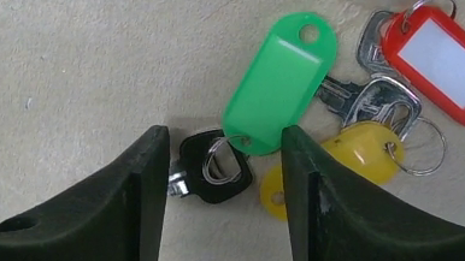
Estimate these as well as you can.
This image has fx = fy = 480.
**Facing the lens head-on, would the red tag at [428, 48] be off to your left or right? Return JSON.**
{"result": "left"}

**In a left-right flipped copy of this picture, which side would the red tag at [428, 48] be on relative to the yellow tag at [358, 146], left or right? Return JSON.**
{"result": "left"}

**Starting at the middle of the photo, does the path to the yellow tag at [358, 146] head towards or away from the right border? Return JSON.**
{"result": "towards"}

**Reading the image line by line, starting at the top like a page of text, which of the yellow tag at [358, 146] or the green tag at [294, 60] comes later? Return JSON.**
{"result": "the yellow tag"}

